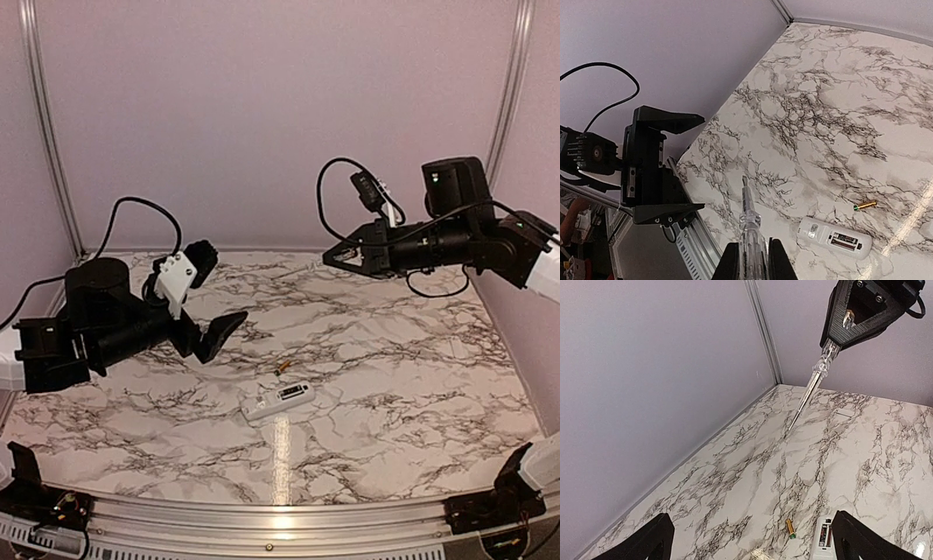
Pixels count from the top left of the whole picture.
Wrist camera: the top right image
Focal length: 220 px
[INFO] camera range to the dark battery at (843, 239) (mm): 329
[INFO] point (927, 205) camera range (mm): 276
[INFO] point (922, 22) depth (from camera) (mm): 367
